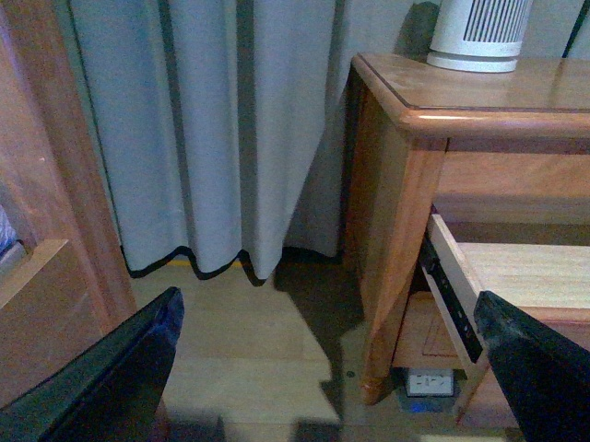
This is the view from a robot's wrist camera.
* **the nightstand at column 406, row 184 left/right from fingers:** Right 0.110 metres
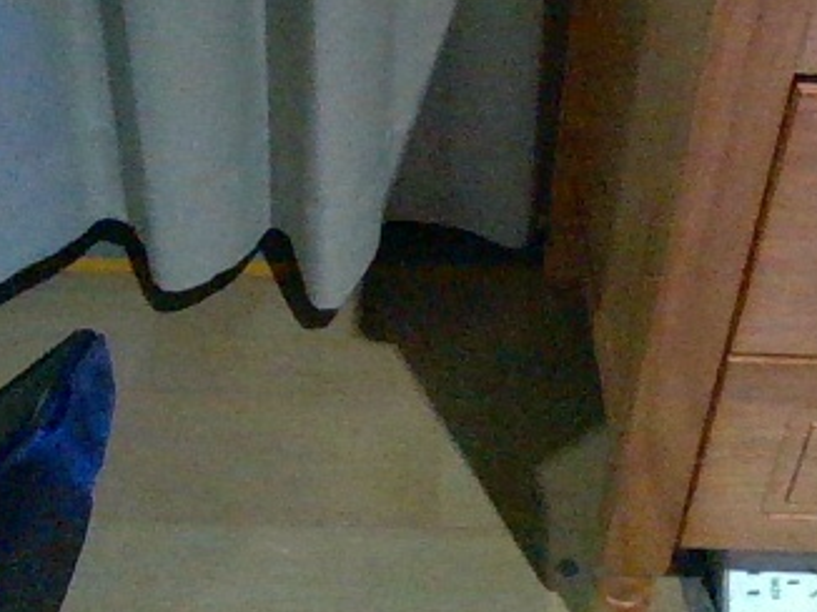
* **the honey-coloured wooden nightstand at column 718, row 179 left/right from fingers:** Right 0.117 metres
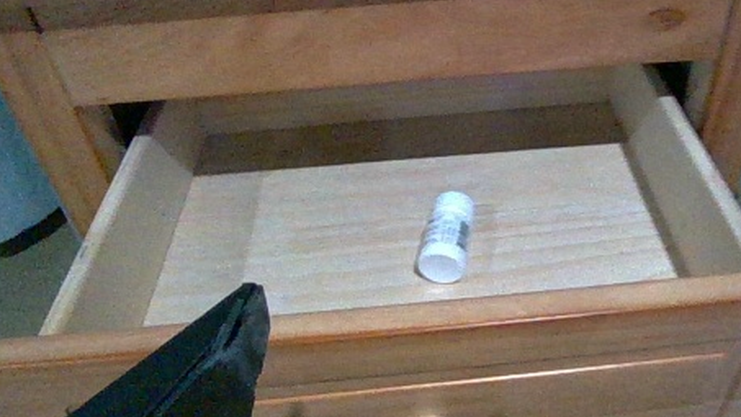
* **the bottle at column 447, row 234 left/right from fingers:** Left 0.020 metres
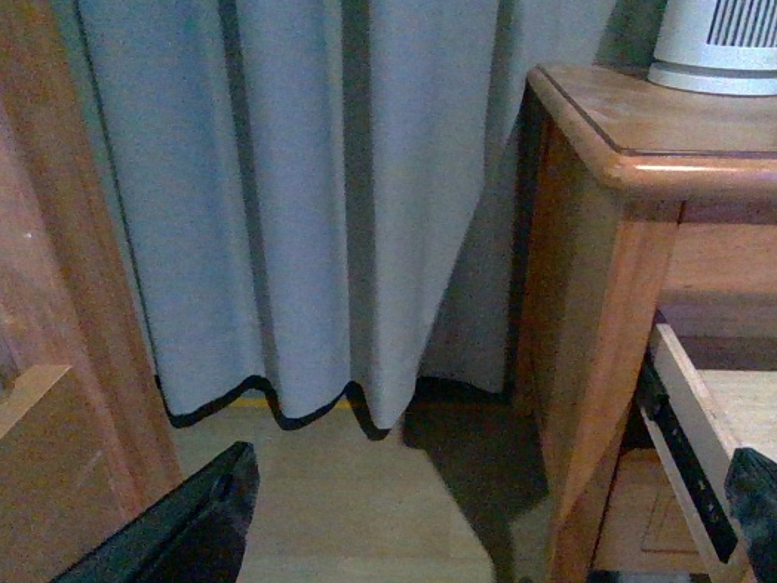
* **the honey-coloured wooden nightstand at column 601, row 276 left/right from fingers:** Right 0.105 metres
